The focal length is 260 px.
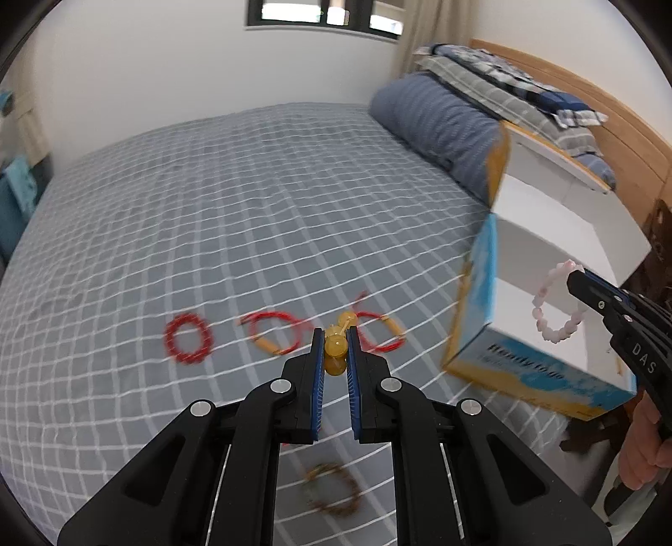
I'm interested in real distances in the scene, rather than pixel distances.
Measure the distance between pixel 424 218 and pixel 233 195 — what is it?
16.92 inches

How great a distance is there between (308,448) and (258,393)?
21.2cm

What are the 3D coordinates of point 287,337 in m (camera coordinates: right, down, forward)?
(-0.057, 0.074, 0.307)

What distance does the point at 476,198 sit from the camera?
0.637 meters

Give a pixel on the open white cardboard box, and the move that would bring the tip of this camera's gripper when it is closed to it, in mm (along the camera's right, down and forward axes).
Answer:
[525, 361], offset (212, 60, 86)

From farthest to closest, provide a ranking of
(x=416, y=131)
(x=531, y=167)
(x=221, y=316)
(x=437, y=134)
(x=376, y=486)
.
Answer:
(x=416, y=131)
(x=437, y=134)
(x=531, y=167)
(x=221, y=316)
(x=376, y=486)

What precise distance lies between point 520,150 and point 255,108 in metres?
0.951

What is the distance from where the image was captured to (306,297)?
13.93 inches

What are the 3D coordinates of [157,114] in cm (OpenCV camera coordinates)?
(-69.7, -63.9, 69.1)

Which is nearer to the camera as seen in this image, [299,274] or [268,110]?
[299,274]

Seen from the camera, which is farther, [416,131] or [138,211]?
[416,131]

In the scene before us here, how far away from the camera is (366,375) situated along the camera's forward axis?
0.081m

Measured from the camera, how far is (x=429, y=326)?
33.6 cm

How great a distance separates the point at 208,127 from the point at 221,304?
2.600 ft

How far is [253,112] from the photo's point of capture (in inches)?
32.89

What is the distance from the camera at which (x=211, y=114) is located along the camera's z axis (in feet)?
2.657

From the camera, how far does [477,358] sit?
25.2 centimetres

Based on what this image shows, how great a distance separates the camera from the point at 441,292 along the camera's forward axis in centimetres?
37.9
